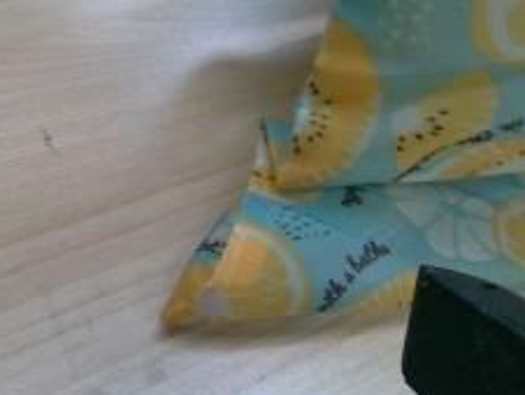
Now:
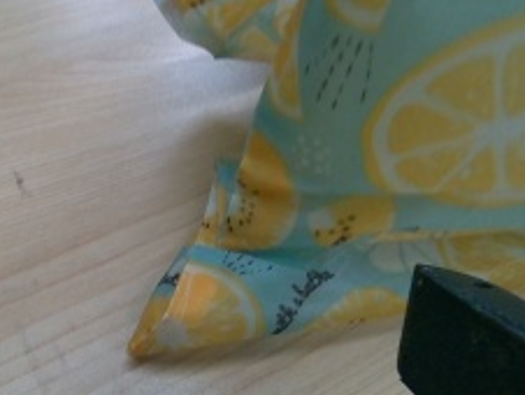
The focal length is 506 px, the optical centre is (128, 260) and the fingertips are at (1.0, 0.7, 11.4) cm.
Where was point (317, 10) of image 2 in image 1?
out of view
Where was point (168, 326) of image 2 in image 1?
[209, 295]
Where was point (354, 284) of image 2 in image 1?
[408, 263]
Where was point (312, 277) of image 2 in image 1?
[369, 250]
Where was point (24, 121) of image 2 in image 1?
[53, 77]
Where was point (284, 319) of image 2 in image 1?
[332, 295]
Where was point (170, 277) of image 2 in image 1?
[210, 244]
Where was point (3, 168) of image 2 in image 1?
[30, 124]
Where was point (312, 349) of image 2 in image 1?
[356, 331]
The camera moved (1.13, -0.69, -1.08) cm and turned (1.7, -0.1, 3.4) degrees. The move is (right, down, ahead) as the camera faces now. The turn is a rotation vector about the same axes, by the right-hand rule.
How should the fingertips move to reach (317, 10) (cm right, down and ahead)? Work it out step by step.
Match in image 1: out of view, so can't triangulate
Depth by eye ≈ 12.7 cm
Right of the camera = (x - centre x) * depth / focal length = (317 - 128) * 12.7 / 506 = 4.7 cm
Down from the camera = (y - centre y) * depth / focal length = (10 - 260) * 12.7 / 506 = -6.3 cm
From the fingertips = (right, down, depth) - fingertips = (4.7, -6.3, 12.7) - (1.0, 0.7, 11.4) = (3.7, -7.0, 1.3) cm
Between the fingers? no
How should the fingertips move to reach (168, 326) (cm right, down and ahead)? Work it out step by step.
Match in image 1: (209, 295)
Lens distortion: small
Without the rotation = (209, 295) rotated by (-1.7, 0.1, -3.4) degrees = (212, 305)
Shift in x = 212 - 168 = 44 px
Pixels from centre = 212 - 128 = 84 px
Depth = (focal length * move right - pixels from centre * move ahead) / shift = (506 * 1.13 - 84 * (-1.08)) / 44 = (571.78 - (-90.72)) / 44 = 662.5 / 44 = 15.1 cm
Right of the camera = (x - centre x) * depth / focal length = (168 - 128) * 15.1 / 506 = 1.2 cm
Down from the camera = (y - centre y) * depth / focal length = (326 - 260) * 15.1 / 506 = 2.0 cm
From the fingertips = (right, down, depth) - fingertips = (1.2, 2.0, 15.1) - (1.0, 0.7, 11.4) = (0.2, 1.3, 3.7) cm
Between the fingers? no
